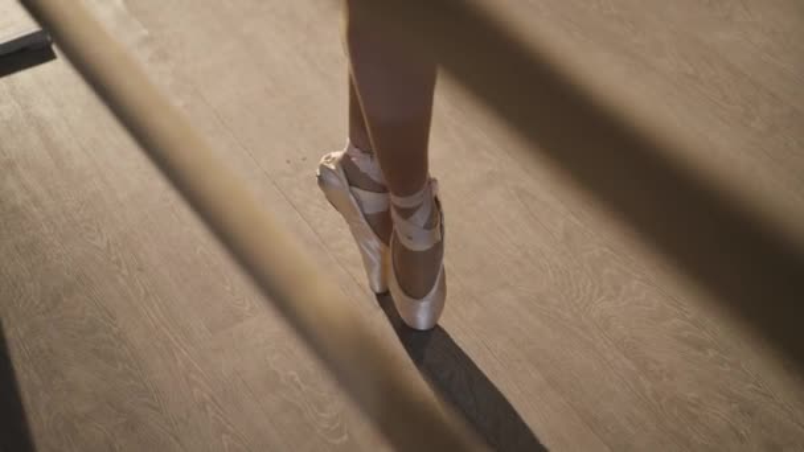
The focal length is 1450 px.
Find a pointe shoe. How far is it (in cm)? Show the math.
Pixel: (357, 209)
Edge pixels: (337, 151), (386, 291)
Apparent size = sqrt((386 - 337)^2 + (291 - 151)^2) = 148 px
True size: about 19.0 cm
Depth = focal length * true size / apparent size = 1450 * 19.0 / 148 = 186.1 cm
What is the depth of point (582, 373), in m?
1.82
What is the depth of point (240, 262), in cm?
195.6
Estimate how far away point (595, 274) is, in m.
1.93
